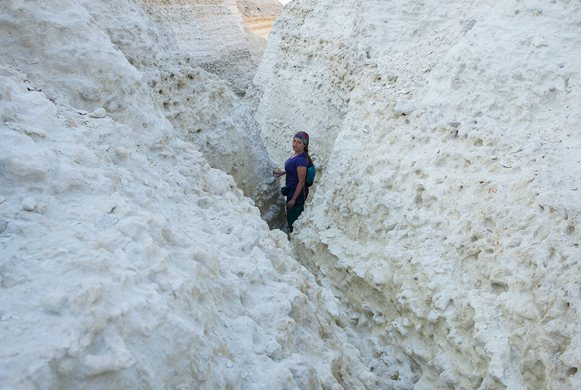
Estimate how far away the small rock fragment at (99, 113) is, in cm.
246.1
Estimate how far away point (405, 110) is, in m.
3.770
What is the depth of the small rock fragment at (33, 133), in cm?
183.8
